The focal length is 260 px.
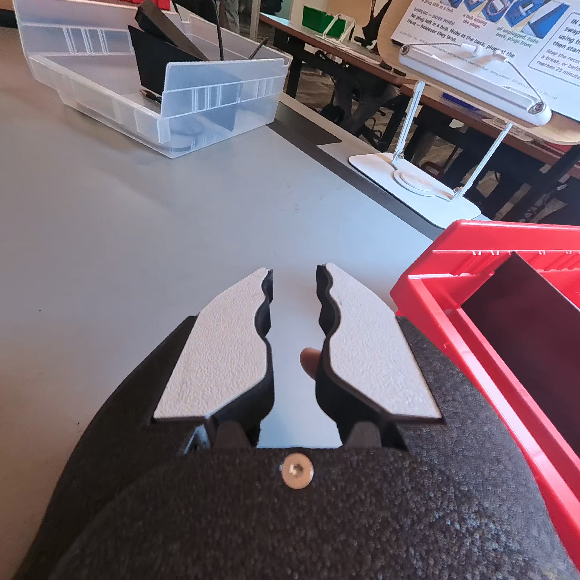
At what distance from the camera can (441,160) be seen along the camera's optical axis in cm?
296.4

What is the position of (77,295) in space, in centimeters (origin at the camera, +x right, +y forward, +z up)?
(-15.3, 19.4, -0.4)

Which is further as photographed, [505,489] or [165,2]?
[165,2]

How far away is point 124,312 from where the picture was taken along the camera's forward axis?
0.637 ft

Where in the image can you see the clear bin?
(147, 73)

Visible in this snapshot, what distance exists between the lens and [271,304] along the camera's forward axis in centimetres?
22.8

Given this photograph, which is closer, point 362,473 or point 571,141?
point 362,473

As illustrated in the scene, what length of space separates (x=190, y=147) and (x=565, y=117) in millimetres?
452

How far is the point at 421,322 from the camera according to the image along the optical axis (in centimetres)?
19.8

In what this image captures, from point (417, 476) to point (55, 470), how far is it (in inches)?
6.76

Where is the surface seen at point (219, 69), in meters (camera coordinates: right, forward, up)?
(-0.085, 0.318, 0.268)

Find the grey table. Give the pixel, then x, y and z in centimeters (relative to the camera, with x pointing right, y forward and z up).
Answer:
(154, 228), at (-12.9, 25.5, 5.9)

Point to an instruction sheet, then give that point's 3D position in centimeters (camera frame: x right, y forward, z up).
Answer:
(525, 39), at (27.5, 29.3, 29.1)

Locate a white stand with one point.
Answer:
(420,184)

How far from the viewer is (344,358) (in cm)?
7.7

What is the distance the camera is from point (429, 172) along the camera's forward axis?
5.968 feet

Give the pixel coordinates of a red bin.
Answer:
(483,354)

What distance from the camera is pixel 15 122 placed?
1.030 feet

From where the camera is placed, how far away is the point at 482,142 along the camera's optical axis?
4.217ft

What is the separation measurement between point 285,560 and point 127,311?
19.6cm

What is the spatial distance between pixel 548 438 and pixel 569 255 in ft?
0.60

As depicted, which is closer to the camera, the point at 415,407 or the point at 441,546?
the point at 441,546
